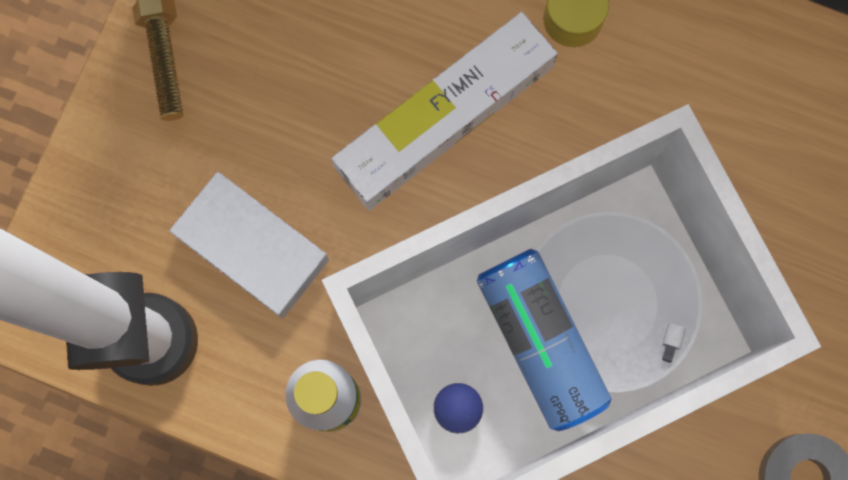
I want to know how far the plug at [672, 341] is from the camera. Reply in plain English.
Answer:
Estimated at 93.3cm.
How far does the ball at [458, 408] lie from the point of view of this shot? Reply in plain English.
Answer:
The ball at [458, 408] sits about 91.3cm away.
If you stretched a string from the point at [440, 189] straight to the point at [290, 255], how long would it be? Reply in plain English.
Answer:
Roughly 13.9cm.
